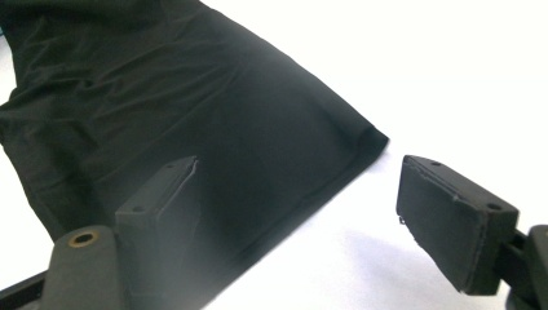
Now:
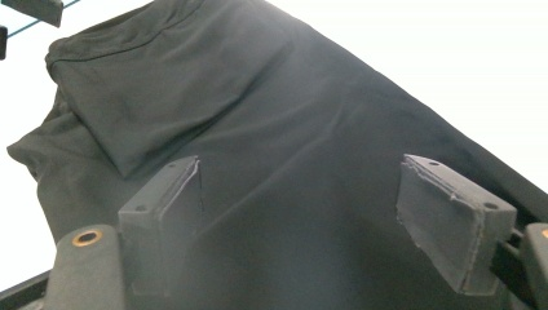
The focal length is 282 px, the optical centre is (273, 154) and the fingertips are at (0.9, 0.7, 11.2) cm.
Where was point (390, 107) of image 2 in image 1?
[282, 76]
